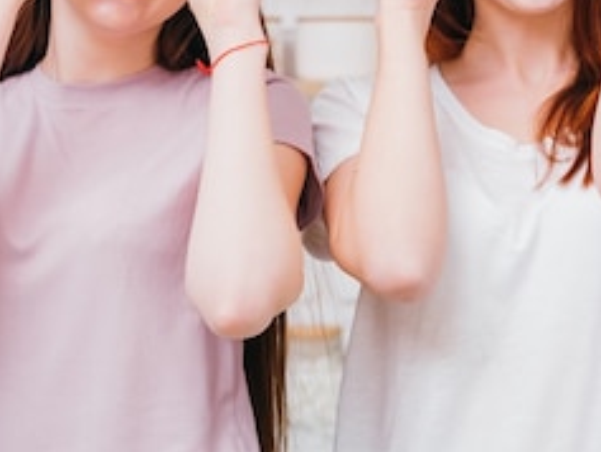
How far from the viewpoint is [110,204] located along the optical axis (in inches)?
83.0

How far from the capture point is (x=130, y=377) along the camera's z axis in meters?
2.07

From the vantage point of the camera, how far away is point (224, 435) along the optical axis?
2.11 m

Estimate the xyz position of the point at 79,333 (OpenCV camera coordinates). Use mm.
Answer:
(-210, 103, 2074)

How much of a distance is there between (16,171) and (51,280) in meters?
0.13

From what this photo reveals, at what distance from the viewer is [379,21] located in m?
2.23

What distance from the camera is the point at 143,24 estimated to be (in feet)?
7.22

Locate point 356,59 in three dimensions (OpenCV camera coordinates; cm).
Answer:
(9, -28, 368)

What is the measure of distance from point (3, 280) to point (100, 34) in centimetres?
29

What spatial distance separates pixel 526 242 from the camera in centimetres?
215

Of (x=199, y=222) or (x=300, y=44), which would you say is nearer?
(x=199, y=222)

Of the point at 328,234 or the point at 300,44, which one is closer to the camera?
the point at 328,234

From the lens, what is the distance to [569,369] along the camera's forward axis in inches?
83.6

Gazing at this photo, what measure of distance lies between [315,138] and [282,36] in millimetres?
1437

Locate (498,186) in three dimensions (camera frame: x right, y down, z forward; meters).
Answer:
(0.20, -0.04, 2.19)

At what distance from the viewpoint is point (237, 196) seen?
2.03 metres

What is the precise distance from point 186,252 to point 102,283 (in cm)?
9

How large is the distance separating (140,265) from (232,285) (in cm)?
12

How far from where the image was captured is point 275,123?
2.19 meters

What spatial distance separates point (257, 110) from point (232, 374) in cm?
27
